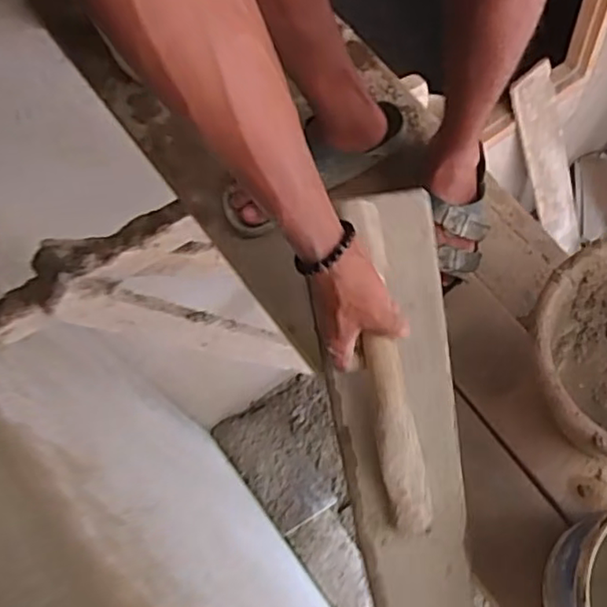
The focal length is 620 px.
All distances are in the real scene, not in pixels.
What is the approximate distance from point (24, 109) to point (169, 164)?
1.447ft

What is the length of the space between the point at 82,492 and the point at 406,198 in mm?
525

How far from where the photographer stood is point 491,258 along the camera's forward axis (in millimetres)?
779

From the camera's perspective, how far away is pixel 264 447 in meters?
2.587

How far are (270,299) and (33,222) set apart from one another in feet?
2.415

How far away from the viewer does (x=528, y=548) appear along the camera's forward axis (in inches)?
24.47

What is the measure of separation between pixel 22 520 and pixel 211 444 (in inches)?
75.72

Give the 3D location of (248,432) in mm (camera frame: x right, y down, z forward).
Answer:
(-217, 556, 2635)

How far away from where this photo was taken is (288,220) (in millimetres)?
465

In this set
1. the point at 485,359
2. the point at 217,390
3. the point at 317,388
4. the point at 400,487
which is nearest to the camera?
the point at 400,487

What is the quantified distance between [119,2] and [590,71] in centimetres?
234.7

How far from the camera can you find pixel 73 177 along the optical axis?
1313 millimetres

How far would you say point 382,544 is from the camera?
22.30 inches

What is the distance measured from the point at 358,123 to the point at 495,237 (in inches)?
8.86

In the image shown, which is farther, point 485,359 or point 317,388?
point 317,388

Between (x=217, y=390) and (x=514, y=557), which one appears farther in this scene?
(x=217, y=390)

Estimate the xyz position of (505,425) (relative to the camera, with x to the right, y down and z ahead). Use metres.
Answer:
(0.239, 0.145, 0.688)

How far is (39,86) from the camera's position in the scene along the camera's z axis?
1212 mm

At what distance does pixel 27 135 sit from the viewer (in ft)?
4.067

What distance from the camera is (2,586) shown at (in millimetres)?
490

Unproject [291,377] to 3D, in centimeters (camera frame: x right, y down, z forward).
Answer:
(-4.0, 34.2, 277.9)

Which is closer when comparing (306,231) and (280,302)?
(306,231)

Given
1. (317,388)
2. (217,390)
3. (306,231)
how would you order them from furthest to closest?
(317,388), (217,390), (306,231)
